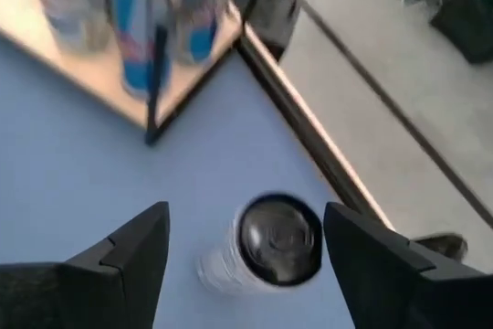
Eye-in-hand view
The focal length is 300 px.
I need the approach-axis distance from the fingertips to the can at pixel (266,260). 30 mm.
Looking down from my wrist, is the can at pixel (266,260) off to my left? No.
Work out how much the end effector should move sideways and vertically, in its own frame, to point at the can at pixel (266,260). 11 mm to the right, 43 mm down.
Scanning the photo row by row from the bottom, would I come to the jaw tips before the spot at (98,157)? Yes.
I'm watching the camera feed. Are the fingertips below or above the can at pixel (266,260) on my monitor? Above.
